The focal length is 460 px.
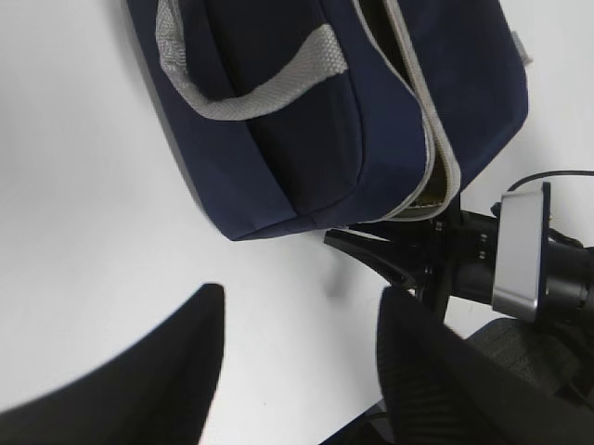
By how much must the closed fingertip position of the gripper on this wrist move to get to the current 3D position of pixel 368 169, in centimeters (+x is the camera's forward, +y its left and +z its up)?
(7.9, -2.9, 4.8)

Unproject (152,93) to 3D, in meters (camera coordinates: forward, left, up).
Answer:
(0.370, 0.117, 0.092)

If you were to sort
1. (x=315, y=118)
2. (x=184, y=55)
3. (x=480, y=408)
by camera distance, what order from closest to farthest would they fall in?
(x=480, y=408) → (x=315, y=118) → (x=184, y=55)

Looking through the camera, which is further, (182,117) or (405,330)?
(182,117)

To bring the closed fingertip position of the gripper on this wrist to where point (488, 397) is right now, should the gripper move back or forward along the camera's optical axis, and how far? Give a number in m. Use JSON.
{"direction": "back", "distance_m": 0.051}

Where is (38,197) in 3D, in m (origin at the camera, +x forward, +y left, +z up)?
(0.336, 0.189, 0.007)

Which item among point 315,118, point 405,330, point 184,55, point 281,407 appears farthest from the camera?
point 281,407

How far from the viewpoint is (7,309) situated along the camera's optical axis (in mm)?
320

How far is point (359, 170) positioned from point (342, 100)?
3.1cm

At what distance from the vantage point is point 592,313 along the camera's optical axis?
9.80 inches

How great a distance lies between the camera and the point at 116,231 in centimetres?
35.2

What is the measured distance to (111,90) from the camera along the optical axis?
1.195ft

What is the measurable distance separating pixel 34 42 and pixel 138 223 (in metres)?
0.157

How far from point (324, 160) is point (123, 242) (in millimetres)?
209

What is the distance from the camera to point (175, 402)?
0.076 m

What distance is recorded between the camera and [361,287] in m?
0.424

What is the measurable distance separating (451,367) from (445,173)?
16.2 cm

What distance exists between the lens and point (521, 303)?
0.788 feet

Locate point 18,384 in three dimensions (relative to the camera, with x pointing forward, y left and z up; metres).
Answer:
(0.317, 0.192, -0.122)

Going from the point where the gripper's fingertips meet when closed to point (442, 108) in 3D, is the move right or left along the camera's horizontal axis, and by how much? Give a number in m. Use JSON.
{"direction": "right", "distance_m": 0.070}

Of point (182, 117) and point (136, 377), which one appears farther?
point (182, 117)

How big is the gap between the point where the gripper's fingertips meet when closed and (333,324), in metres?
0.299

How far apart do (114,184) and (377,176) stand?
0.234 metres

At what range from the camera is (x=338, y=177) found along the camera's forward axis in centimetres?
20.9

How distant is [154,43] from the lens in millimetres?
324

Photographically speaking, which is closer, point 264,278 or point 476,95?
point 476,95

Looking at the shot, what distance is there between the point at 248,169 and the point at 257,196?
1.8 cm
